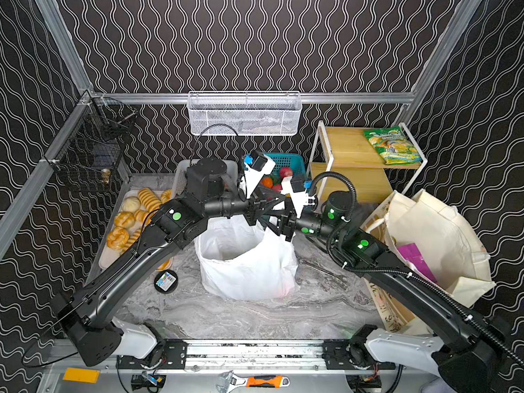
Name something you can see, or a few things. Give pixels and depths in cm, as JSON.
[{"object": "purple snack bag", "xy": [411, 251], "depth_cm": 80.5}, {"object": "round bread bun", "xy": [119, 237], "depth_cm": 96.4}, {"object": "adjustable wrench orange handle", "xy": [227, 383], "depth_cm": 71.5}, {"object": "green yellow snack bag", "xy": [394, 148], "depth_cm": 80.0}]
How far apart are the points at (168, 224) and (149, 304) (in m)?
0.528
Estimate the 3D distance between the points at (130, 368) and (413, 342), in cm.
72.5
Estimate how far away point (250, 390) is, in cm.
70.9
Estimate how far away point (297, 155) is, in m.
1.174
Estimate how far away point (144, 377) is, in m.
0.721
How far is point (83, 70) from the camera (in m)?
0.878
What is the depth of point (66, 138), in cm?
78.0
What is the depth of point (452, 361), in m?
0.425
